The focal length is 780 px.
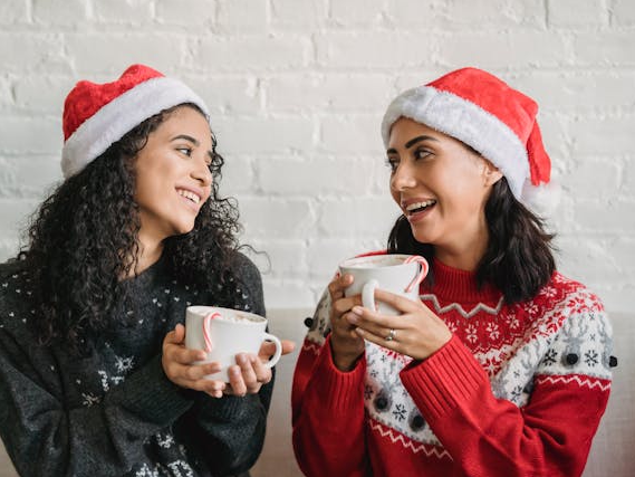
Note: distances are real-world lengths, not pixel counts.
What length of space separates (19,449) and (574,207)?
127 centimetres

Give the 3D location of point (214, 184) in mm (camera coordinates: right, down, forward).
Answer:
(-212, -111, 1610)

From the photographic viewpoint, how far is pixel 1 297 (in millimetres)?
1321

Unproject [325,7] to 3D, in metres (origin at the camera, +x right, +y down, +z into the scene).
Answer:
(0.02, -0.52, 1.76)

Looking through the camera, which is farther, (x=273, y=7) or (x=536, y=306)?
(x=273, y=7)

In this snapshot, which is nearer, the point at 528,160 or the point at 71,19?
the point at 528,160

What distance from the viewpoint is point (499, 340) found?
135 cm

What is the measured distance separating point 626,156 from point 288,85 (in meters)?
0.78

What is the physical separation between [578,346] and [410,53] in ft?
2.63

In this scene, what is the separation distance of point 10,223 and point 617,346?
1.35m

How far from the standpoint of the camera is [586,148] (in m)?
1.79

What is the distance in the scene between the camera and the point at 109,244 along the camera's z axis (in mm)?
1317

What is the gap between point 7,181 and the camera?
69.4 inches

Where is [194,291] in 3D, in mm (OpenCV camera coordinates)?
(-223, 95, 1416)

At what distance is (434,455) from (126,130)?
0.76 meters

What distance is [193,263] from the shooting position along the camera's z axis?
1397 mm

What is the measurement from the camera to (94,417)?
124 centimetres

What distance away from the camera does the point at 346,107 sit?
178 cm

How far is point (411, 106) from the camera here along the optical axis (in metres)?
1.34

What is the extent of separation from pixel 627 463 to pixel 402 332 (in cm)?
72
